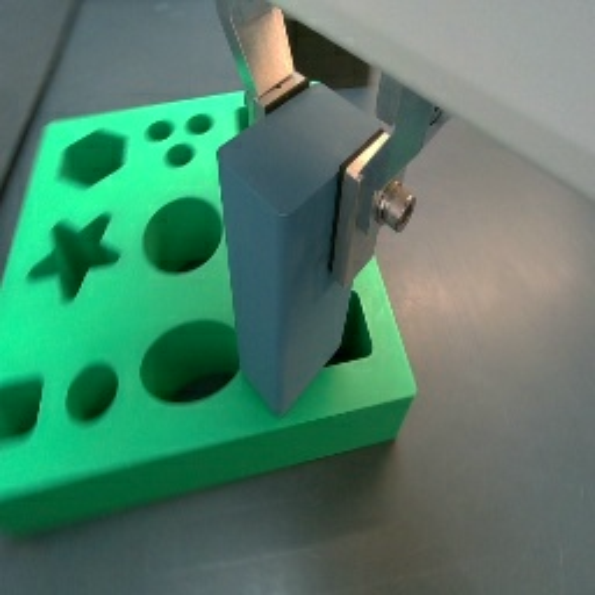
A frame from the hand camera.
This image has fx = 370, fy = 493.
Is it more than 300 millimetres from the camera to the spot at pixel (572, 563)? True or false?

false

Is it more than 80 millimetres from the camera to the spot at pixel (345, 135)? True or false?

true

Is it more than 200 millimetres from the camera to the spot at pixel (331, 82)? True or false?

true

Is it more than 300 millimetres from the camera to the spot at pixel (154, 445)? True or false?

false

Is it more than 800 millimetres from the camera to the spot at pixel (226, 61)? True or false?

false

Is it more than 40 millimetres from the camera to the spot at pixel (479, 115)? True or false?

true

